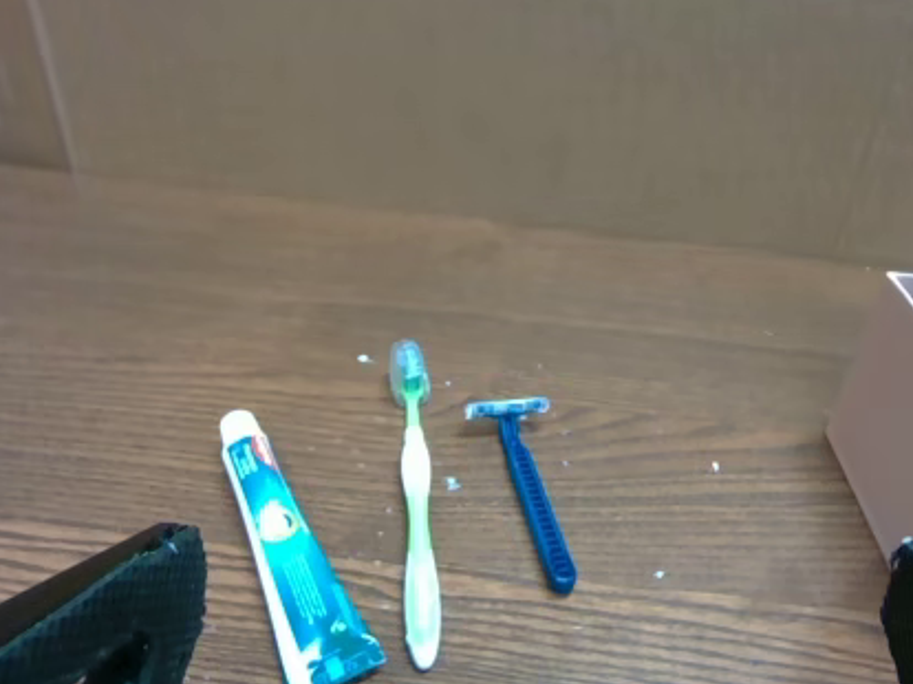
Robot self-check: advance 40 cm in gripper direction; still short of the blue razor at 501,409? nope
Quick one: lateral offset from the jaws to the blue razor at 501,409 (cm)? left: 2.0 cm
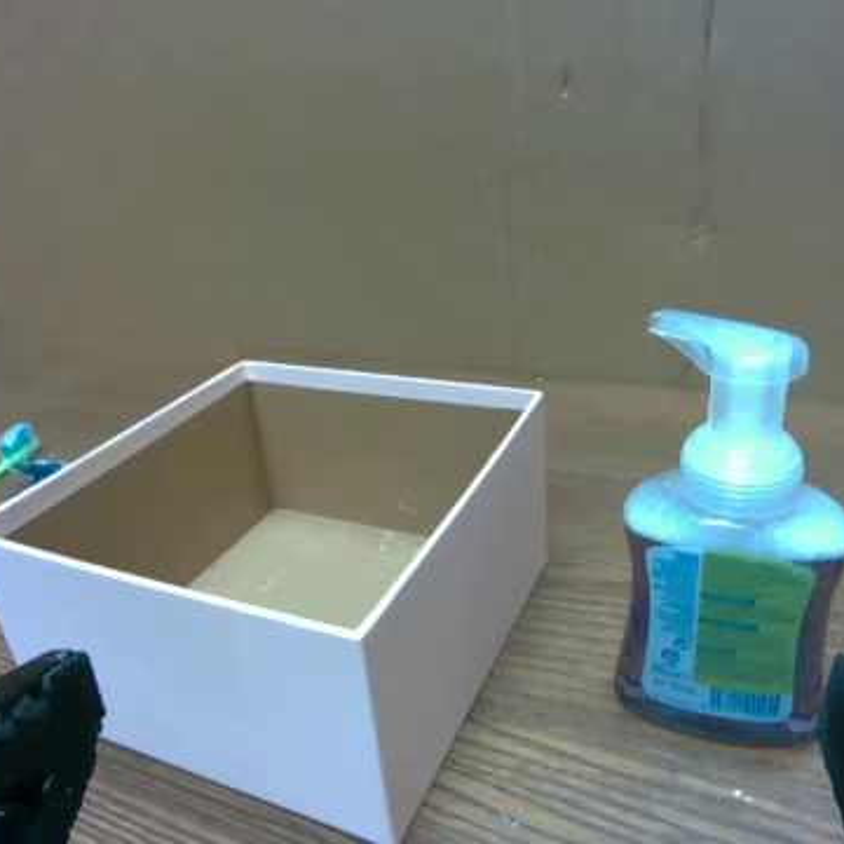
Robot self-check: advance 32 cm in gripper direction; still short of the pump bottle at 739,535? nope
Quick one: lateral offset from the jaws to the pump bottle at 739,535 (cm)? right: 10.2 cm
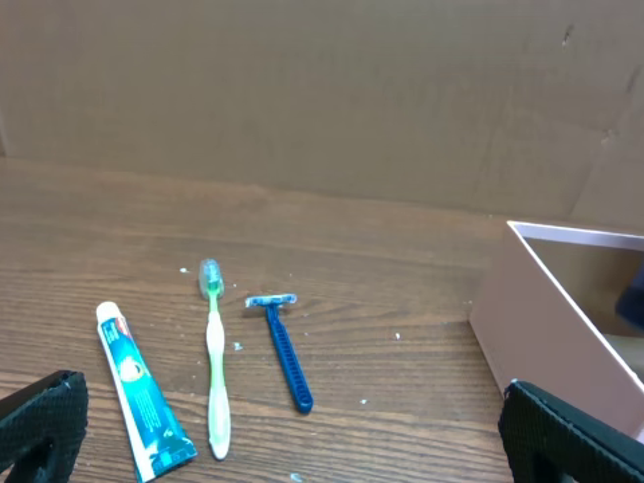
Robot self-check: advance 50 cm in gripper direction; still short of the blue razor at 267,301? nope
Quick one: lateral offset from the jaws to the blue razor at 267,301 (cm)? left: 2.0 cm
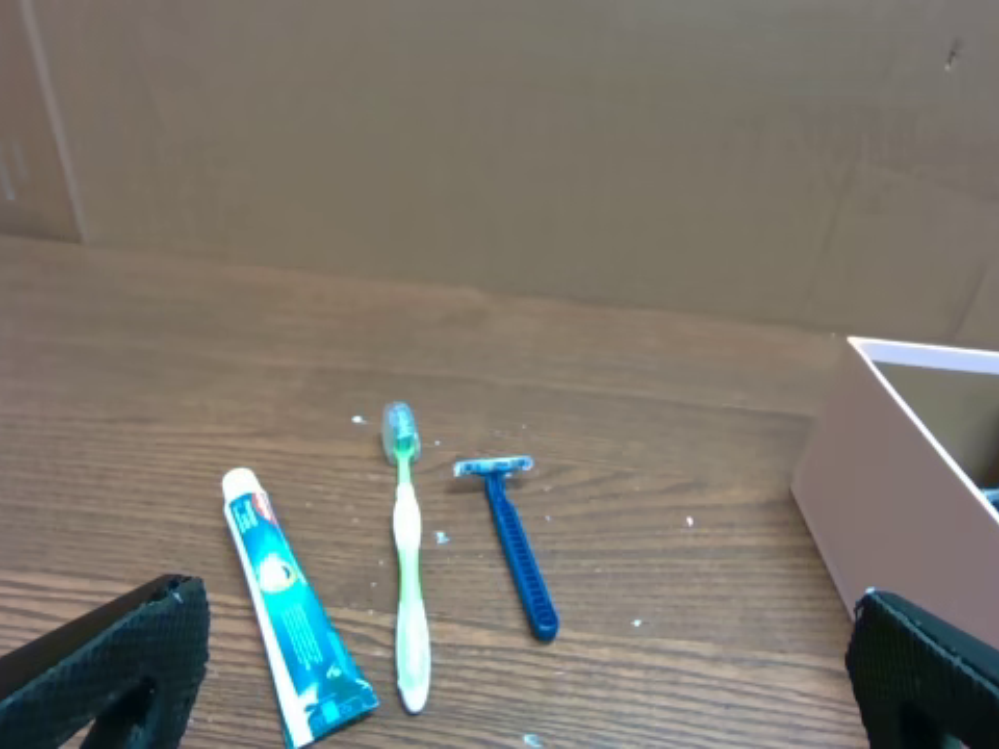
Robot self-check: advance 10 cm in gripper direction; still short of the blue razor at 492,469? yep
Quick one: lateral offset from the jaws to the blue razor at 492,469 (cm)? left: 1.7 cm
